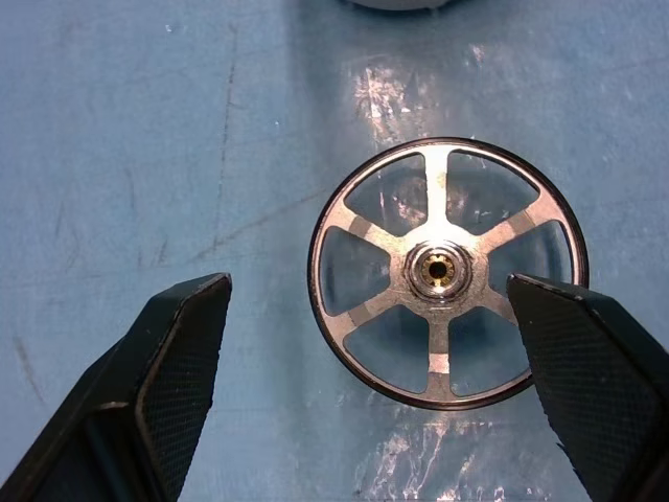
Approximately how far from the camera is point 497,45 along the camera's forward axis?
0.502 ft

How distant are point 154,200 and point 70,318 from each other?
2.84 inches

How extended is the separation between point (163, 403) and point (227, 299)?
0.04 meters

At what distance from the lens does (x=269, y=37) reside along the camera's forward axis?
0.17 m

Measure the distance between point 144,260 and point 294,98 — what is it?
0.10m

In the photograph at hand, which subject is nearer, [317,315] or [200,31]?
[317,315]

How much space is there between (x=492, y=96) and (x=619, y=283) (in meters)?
0.08

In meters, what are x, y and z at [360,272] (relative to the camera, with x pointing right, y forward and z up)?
(0.010, 0.162, -0.006)

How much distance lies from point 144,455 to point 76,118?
0.19 metres

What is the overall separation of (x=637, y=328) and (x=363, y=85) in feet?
0.42

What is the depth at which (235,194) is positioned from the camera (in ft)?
0.57

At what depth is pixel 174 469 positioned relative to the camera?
69mm

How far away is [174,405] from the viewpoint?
69 millimetres

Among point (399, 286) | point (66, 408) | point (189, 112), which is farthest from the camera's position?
point (189, 112)

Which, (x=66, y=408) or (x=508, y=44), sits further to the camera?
(x=508, y=44)

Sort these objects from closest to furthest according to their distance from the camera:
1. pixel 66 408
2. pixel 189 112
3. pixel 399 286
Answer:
pixel 66 408 → pixel 399 286 → pixel 189 112

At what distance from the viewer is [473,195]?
0.15 m

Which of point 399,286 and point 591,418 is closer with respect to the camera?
point 591,418

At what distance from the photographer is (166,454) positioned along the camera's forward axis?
2.62 inches

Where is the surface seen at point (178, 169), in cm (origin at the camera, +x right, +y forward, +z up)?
(-6.9, 18.2, 3.8)

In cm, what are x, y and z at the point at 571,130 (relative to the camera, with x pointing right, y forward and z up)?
(8.4, 14.6, 4.5)

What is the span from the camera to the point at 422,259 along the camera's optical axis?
136mm

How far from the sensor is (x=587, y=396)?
73 mm
